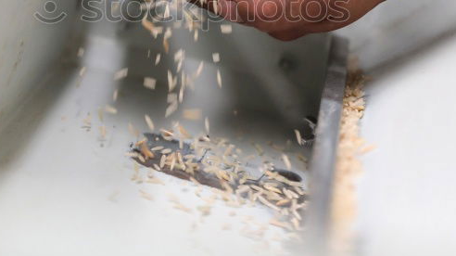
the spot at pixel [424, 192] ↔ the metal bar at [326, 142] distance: 0.065 m
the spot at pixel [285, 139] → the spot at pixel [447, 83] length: 0.139 m
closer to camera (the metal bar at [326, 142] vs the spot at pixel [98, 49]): the metal bar at [326, 142]
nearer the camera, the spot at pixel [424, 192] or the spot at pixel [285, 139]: the spot at pixel [424, 192]
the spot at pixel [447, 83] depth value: 0.674 m
